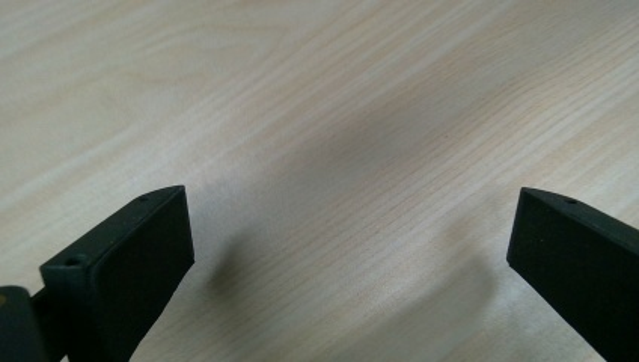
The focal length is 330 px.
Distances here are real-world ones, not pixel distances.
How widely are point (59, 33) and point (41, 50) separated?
0.050 ft

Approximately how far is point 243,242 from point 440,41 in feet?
0.557

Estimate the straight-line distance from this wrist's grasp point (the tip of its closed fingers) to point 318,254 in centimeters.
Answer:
6.1

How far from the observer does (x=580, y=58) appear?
20.1cm

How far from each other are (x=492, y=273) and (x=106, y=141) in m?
0.219

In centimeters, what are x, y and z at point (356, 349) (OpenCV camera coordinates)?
(1.7, 7.9, 15.3)

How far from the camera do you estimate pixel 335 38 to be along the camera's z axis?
205 millimetres

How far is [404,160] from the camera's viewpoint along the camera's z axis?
0.595 feet

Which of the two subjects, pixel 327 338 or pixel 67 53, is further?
pixel 67 53

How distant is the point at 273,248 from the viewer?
16.7 cm

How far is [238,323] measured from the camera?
0.512 ft

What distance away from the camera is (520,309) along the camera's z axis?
15.8cm

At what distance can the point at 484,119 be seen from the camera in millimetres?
188

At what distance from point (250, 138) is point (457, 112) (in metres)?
0.120

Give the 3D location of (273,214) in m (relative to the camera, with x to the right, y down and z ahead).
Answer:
(-0.024, 0.018, 0.173)

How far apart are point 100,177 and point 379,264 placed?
155mm

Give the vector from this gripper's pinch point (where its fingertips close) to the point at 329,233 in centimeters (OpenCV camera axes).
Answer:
(-0.5, 1.9, 5.7)

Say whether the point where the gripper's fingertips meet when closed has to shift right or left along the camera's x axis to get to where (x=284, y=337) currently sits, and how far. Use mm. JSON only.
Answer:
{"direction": "left", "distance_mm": 26}

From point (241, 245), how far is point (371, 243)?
0.067m

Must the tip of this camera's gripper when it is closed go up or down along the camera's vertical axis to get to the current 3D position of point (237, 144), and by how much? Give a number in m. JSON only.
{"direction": "up", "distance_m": 0.028}

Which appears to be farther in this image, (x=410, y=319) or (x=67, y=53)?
(x=67, y=53)

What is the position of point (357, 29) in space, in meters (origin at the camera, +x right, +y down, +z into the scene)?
(0.024, -0.097, 0.208)

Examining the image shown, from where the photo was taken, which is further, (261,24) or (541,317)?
(261,24)

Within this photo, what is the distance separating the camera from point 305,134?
0.186 m

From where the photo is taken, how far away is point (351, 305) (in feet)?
0.517
